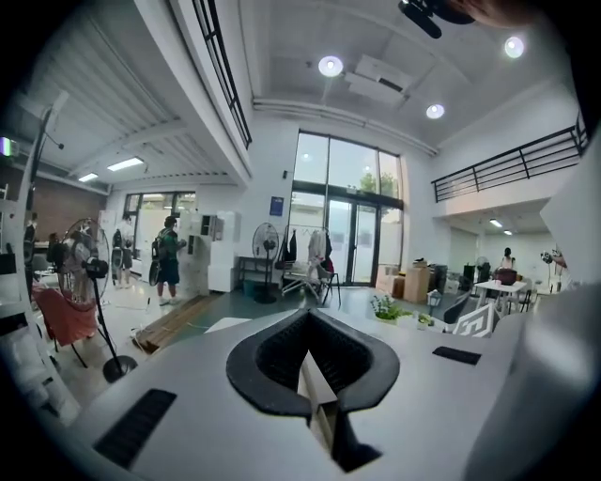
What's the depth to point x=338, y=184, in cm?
376.7 cm

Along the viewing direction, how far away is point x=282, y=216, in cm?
328.0 cm

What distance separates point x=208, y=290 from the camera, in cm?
259.5 cm

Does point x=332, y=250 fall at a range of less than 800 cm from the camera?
yes

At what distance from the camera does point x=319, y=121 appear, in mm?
3373 mm

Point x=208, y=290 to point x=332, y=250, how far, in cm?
313.0 cm

